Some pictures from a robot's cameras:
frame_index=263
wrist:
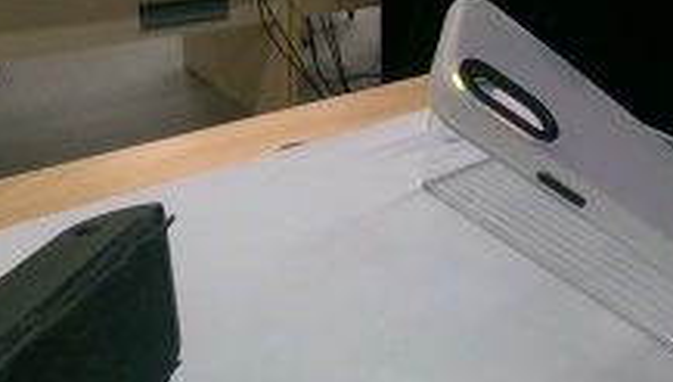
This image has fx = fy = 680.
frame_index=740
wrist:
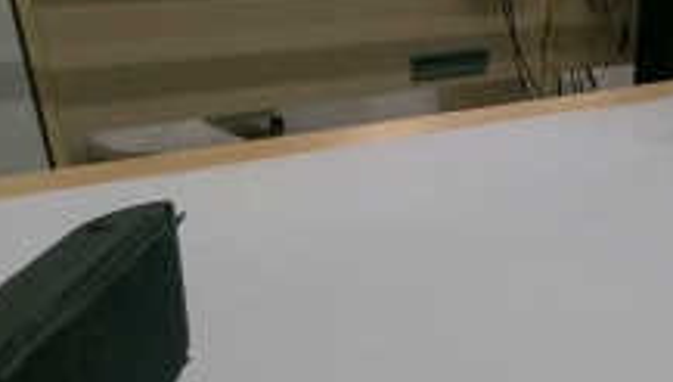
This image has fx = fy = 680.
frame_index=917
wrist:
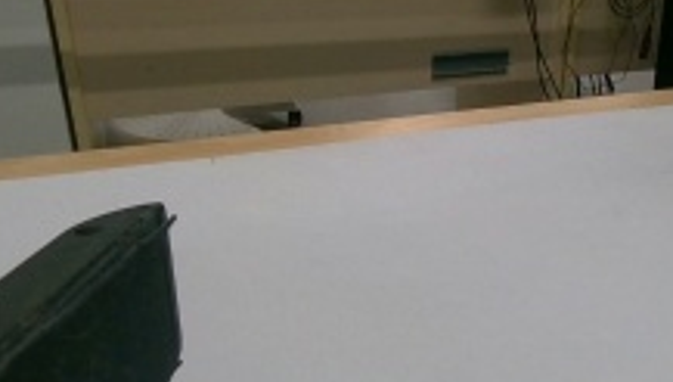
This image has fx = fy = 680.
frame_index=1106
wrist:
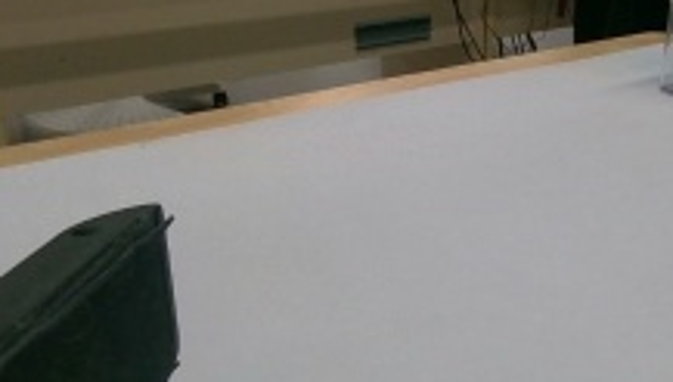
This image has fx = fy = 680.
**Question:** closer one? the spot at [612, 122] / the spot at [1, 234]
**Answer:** spot at [1, 234]

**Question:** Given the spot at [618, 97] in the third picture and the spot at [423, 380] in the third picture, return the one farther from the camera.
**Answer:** spot at [618, 97] in the third picture

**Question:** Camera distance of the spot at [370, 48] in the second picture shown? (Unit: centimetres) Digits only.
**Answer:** 158

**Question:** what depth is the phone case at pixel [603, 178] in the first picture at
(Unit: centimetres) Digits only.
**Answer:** 18

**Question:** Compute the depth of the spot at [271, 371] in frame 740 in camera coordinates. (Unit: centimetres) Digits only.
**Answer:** 26

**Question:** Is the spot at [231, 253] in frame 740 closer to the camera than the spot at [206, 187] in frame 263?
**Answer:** Yes.

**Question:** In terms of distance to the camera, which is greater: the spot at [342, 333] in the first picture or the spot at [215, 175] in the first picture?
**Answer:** spot at [215, 175] in the first picture

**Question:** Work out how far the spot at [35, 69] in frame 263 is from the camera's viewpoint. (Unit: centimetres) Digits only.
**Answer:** 221

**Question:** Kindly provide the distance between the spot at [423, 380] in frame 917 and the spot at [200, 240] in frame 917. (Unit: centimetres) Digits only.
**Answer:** 15

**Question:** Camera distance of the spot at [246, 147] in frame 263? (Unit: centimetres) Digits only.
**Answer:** 57

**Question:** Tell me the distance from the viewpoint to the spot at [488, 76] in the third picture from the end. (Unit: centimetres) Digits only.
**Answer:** 169

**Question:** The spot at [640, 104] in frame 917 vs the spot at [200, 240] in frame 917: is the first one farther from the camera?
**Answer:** Yes.

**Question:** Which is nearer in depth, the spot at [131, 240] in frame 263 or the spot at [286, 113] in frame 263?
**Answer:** spot at [131, 240] in frame 263

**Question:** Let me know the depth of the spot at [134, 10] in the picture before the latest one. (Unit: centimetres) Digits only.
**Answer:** 141

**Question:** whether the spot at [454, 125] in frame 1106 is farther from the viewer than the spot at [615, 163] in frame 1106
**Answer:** Yes.

